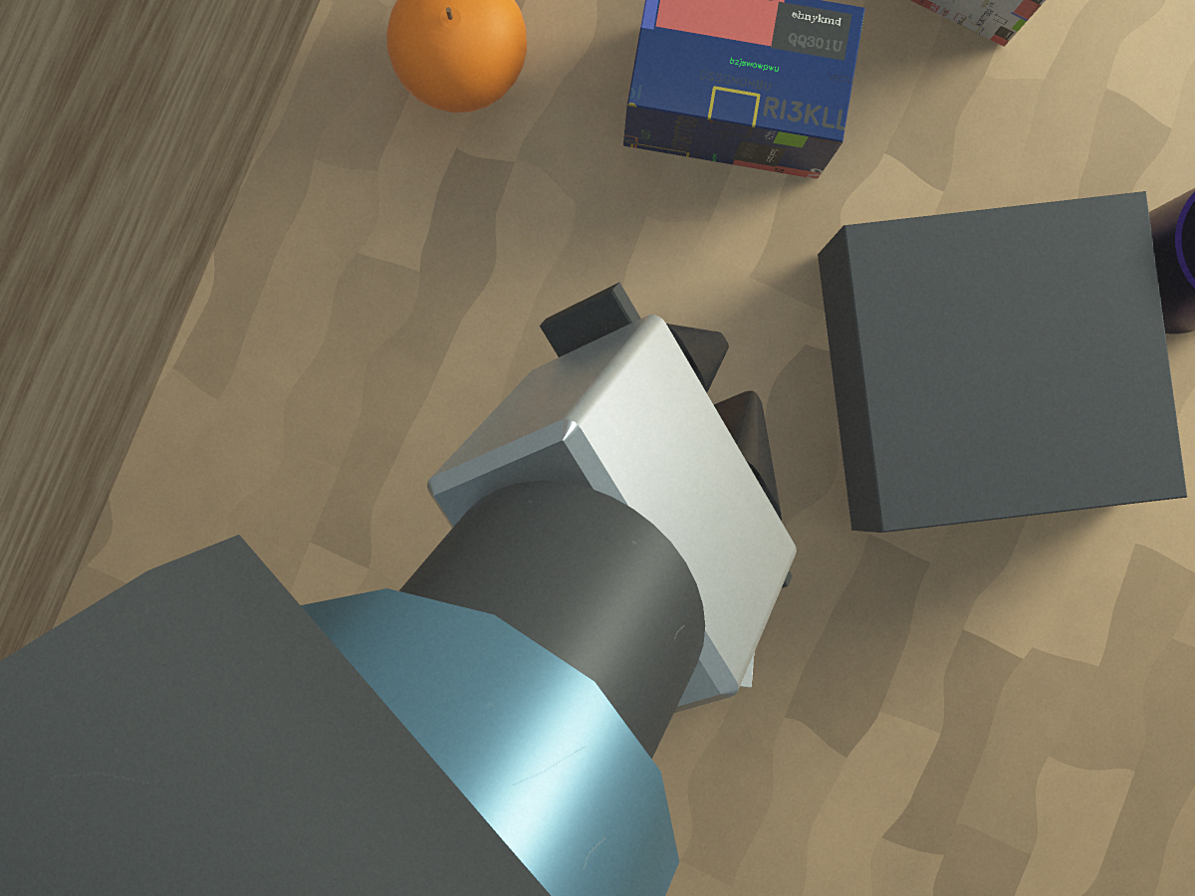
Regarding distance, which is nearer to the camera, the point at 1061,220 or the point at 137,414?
the point at 1061,220

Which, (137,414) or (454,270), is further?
(137,414)

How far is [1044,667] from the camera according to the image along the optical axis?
71.4 centimetres

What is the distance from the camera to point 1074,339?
646mm

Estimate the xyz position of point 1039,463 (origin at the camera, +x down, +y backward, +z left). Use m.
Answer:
(0.007, -0.643, -0.212)

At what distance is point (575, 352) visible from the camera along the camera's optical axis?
0.323 meters

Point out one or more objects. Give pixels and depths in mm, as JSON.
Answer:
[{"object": "box", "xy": [1000, 363], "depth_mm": 645}]

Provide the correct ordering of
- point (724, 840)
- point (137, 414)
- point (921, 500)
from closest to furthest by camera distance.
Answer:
point (921, 500) < point (724, 840) < point (137, 414)

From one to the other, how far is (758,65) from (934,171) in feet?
0.436

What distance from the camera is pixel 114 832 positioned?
0.135 m

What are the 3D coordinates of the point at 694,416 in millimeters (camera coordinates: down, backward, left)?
(-7, -310, -23)

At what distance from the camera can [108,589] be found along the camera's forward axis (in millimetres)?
712

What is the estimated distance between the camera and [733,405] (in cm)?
36.8

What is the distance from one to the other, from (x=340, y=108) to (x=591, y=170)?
0.460 feet

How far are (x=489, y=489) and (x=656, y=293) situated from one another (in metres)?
0.455

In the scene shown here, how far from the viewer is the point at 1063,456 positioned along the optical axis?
643 millimetres

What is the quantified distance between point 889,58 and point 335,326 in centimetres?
33.4

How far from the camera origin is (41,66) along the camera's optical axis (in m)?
1.640
